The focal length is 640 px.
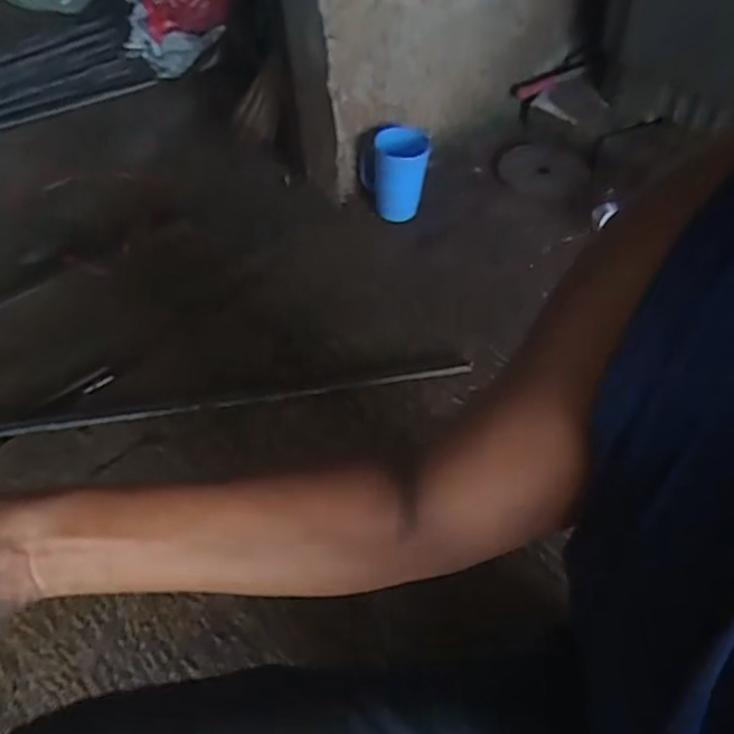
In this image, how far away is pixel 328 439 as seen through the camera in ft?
3.161

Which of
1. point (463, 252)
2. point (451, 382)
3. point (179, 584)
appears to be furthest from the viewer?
point (463, 252)

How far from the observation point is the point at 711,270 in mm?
195

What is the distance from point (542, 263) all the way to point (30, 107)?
155.2 cm

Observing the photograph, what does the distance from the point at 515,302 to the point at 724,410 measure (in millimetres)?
965

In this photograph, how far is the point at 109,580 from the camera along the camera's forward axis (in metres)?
0.364

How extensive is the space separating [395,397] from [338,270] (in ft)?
1.135

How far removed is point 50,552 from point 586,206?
112.8 cm

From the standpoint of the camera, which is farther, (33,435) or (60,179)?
(60,179)

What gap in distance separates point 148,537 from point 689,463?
287mm

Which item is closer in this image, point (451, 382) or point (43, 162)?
point (451, 382)

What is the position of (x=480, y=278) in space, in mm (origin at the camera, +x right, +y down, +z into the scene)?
(206, -162, 1166)

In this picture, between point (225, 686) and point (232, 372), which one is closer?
point (225, 686)

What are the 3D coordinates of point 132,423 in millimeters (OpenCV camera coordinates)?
(-360, 87, 987)

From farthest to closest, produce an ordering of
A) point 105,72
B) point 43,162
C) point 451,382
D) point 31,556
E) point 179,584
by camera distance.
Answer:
point 105,72 → point 43,162 → point 451,382 → point 179,584 → point 31,556

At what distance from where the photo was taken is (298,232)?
4.070 feet

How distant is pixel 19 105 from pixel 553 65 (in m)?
1.474

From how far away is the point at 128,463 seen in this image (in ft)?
3.131

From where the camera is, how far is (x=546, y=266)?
1.148 m

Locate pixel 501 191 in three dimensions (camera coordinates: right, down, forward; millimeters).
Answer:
(262, -341, 1249)

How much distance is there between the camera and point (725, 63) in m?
1.069

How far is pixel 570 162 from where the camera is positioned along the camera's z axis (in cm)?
130.5

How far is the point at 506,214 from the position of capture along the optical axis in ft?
3.910
